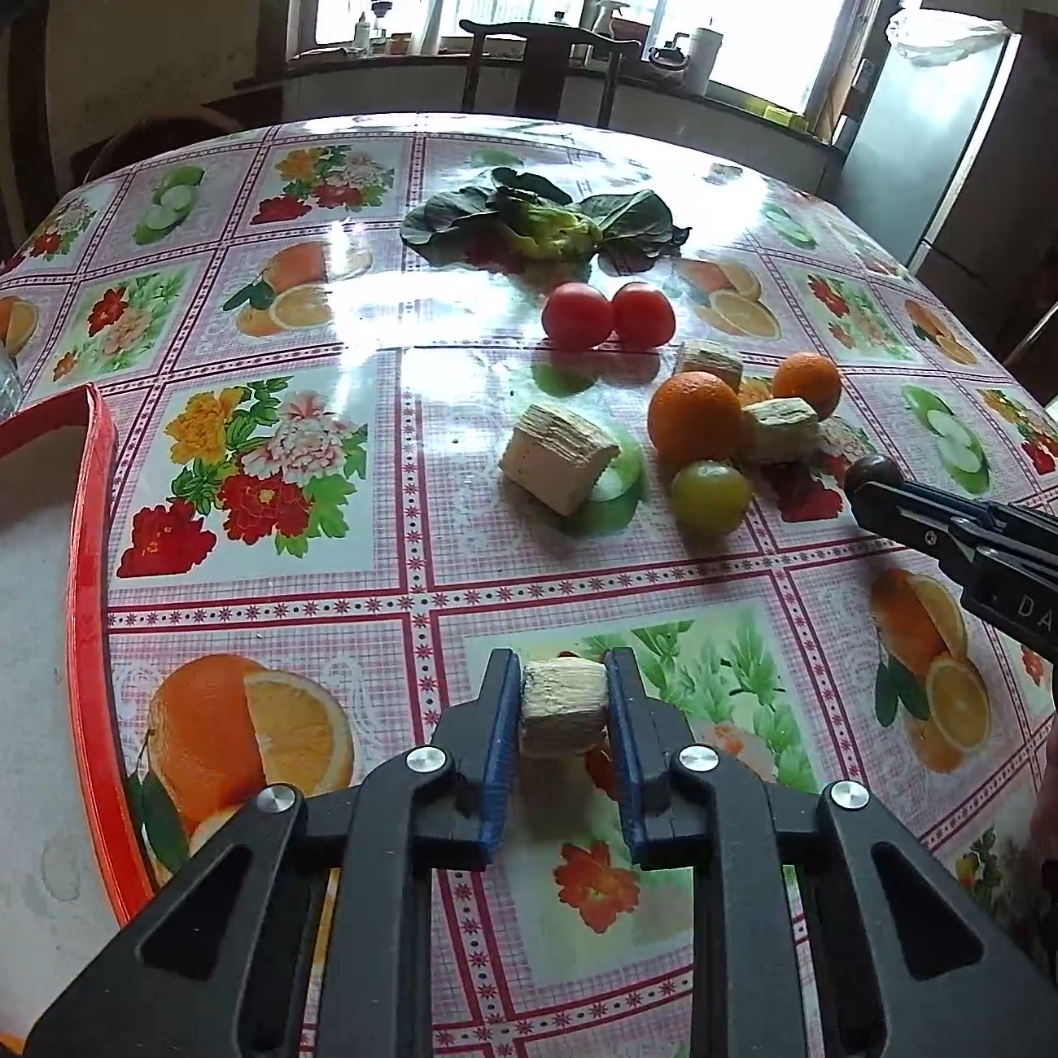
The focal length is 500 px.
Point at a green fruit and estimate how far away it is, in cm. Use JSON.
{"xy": [708, 494], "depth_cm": 15.9}
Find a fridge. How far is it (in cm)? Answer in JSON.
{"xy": [925, 200], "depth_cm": 86.5}
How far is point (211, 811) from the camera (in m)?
0.093
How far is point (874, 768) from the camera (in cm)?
13.1
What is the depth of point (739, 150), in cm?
116.9
